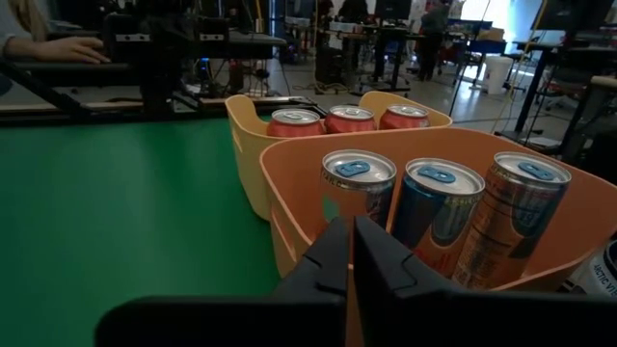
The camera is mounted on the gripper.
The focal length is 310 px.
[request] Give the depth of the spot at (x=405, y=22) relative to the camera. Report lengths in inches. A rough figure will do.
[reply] 164
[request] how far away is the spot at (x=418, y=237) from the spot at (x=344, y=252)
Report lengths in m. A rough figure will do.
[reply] 0.17
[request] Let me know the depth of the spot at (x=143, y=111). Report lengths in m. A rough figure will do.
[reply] 0.68
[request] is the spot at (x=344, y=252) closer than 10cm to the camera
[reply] Yes
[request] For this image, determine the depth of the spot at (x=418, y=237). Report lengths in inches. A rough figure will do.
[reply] 9
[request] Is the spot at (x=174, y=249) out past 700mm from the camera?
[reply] No
